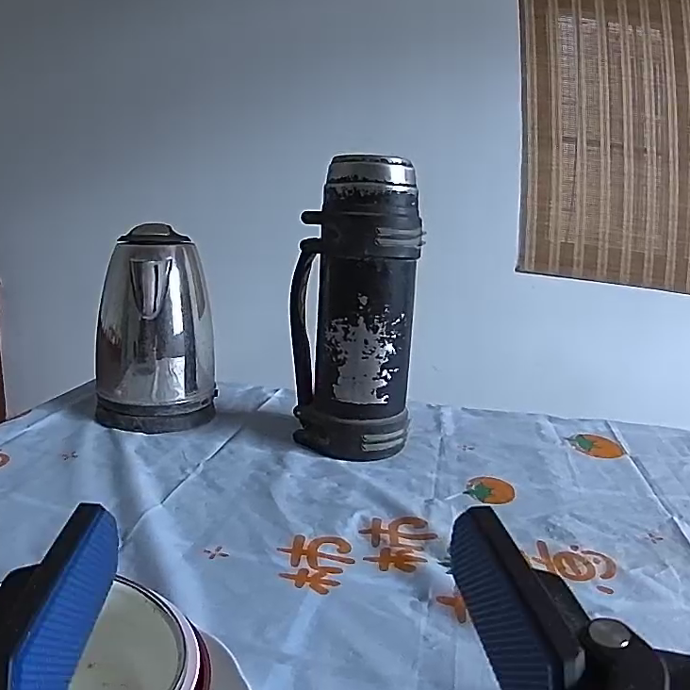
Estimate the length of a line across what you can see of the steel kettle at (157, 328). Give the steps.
Actual span ≈ 14.6 cm
Opposite edges: (97, 328), (211, 328)
Apparent span = 211 - 97 = 114 px
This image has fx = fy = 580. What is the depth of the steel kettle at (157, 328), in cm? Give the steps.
Depth = focal length × actual span / apparent span = 580 × 14.6 / 114 = 74.3 cm
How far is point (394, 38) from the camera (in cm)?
167.4
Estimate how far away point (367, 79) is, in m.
1.735
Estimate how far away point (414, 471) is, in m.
0.607
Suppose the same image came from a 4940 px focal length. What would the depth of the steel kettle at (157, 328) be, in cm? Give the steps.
Depth = focal length × actual span / apparent span = 4940 × 14.6 / 114 = 632.7 cm
